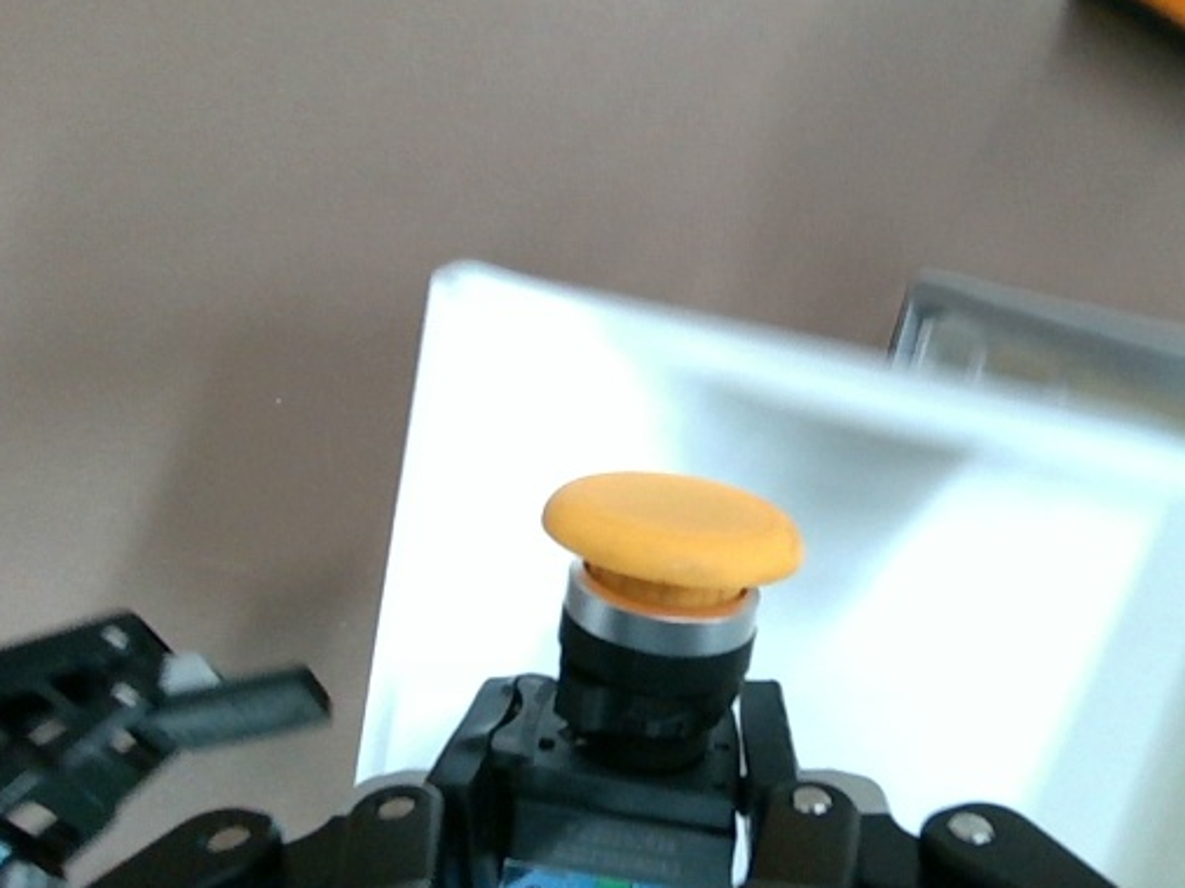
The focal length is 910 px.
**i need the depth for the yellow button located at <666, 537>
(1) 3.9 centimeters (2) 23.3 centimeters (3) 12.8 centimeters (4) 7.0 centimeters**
(3) 12.8 centimeters

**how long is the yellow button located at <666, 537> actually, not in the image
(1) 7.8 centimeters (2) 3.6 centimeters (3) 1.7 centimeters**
(2) 3.6 centimeters

